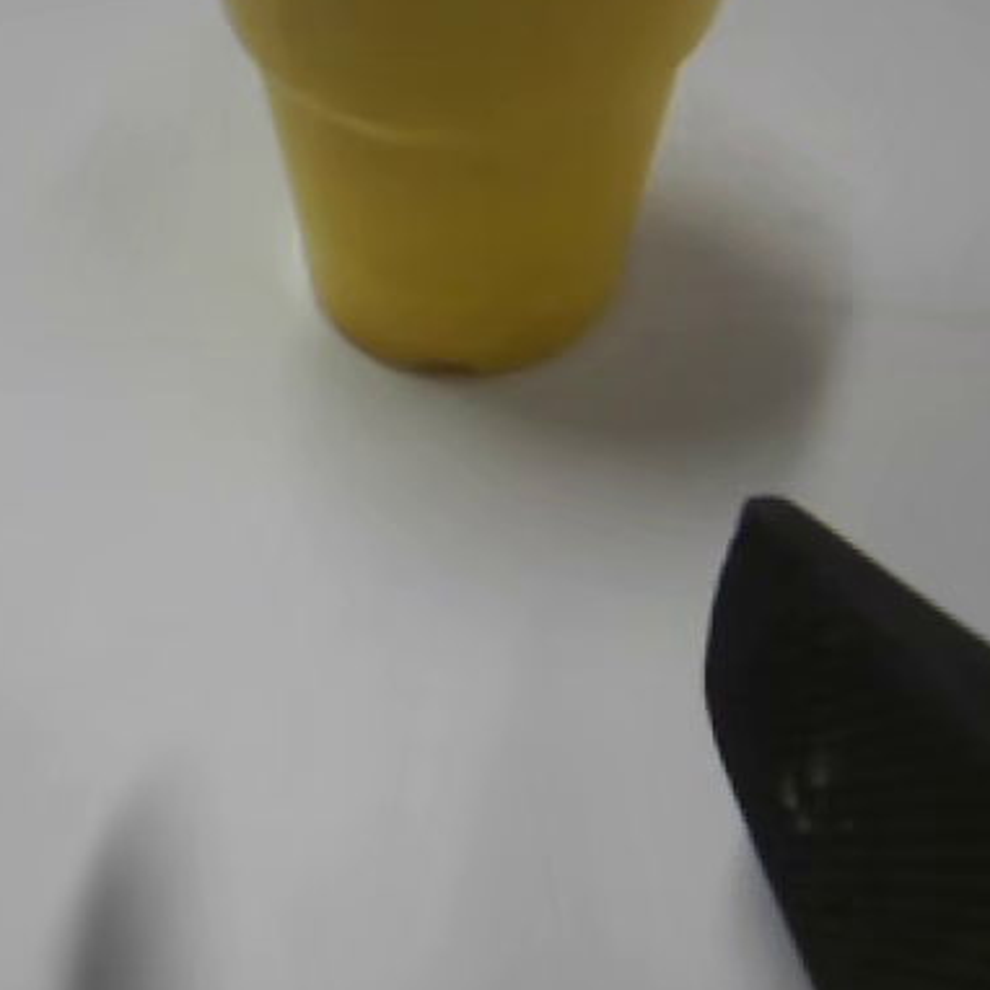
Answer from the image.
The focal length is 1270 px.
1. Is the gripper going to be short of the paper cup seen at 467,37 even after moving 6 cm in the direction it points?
no
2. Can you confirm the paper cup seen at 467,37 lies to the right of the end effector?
yes
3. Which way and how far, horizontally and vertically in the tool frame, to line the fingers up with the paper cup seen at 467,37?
right 1.2 cm, then up 5.0 cm
